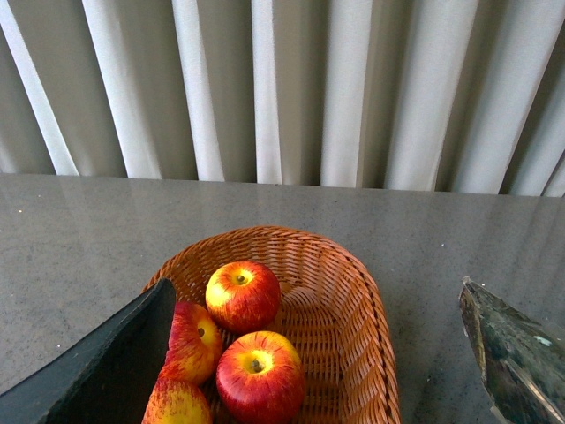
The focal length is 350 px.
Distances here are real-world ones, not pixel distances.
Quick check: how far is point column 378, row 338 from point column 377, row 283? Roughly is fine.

171 millimetres

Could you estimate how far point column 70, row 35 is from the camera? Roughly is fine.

593 millimetres

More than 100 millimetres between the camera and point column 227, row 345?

yes

